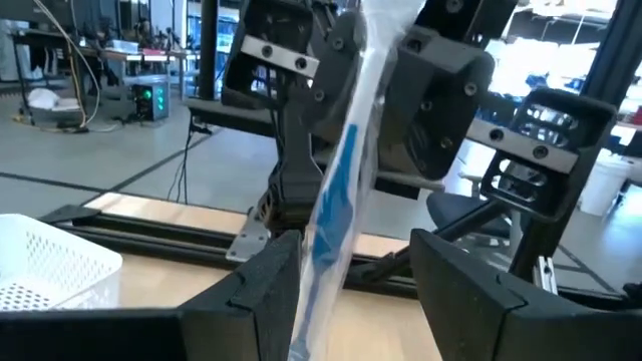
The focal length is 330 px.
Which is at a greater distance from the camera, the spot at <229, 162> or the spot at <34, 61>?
the spot at <34, 61>
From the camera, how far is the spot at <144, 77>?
about 13.7 feet
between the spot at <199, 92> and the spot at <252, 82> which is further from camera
the spot at <199, 92>
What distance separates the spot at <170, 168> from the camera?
about 9.5 feet
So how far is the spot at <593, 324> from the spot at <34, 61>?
about 17.0 feet
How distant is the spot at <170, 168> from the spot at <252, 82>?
about 9.9 feet
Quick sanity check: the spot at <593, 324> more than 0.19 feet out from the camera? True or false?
false
